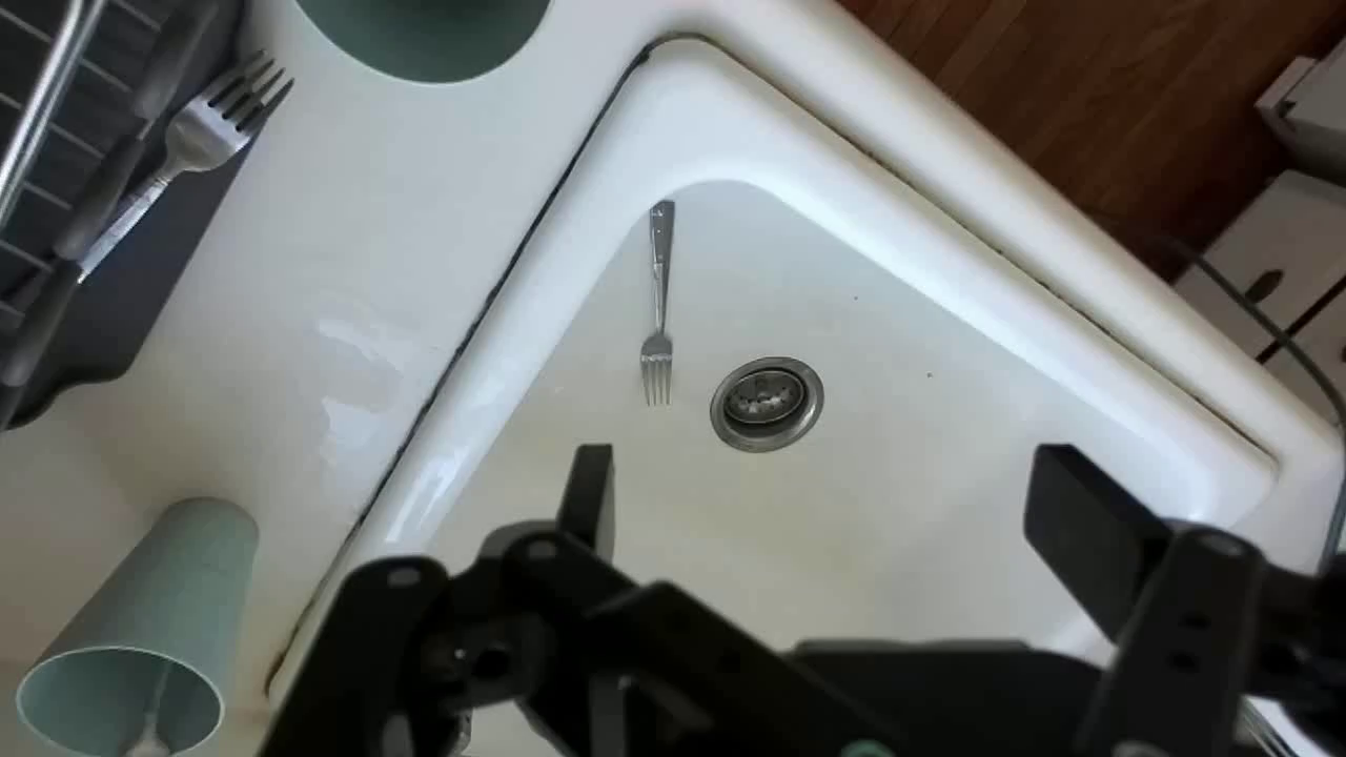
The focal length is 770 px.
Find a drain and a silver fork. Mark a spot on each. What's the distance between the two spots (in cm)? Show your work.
Drain: at (769, 395), depth ~ 74.6 cm
Silver fork: at (656, 350), depth ~ 68.9 cm
Difference across the image ~ 11.5 cm
Depth difference = 74.6 - 68.9 = 5.7 cm
Straight-line distance = sqrt(difference across the image**2 + depth difference**2) = sqrt(11.5**2 + 5.7**2) = 12.8 cm
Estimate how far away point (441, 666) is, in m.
0.106
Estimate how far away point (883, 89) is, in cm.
41.8
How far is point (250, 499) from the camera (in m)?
0.484
